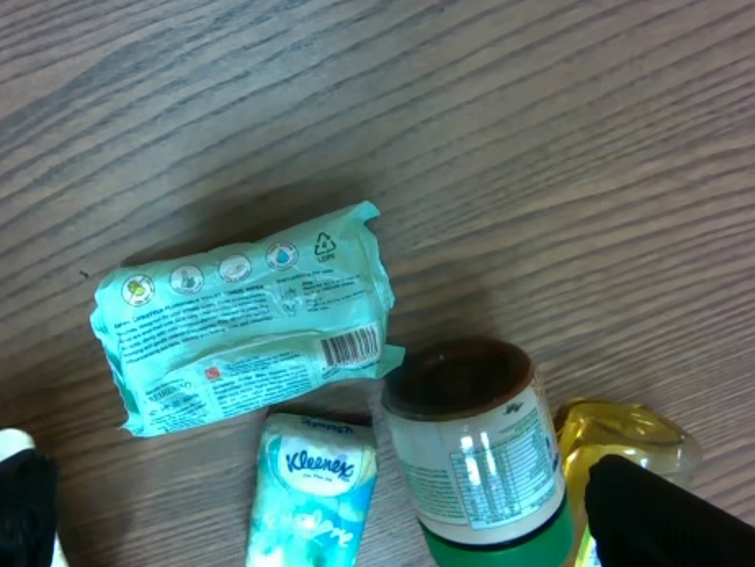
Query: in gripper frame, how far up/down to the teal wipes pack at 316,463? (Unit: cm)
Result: In gripper coordinates, the vertical correction needed to align with the teal wipes pack at 316,463 is 9.5 centimeters down.
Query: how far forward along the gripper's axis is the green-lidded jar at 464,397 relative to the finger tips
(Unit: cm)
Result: To be level with the green-lidded jar at 464,397, the gripper must still advance 9.6 centimeters.
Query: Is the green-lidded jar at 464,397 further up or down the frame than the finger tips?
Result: The green-lidded jar at 464,397 is further up in the frame.
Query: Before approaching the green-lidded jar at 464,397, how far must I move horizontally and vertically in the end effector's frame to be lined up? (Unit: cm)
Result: The alignment correction needed for the green-lidded jar at 464,397 in the end effector's frame is 4.9 centimeters to the right and 5.2 centimeters down.
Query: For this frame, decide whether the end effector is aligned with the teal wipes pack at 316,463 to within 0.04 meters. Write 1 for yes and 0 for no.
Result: 0
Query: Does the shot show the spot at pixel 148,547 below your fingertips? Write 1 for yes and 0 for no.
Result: 1.
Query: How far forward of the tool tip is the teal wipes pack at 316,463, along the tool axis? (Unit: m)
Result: The fingertips would draw level with the teal wipes pack at 316,463 after a forward move of 0.107 meters.
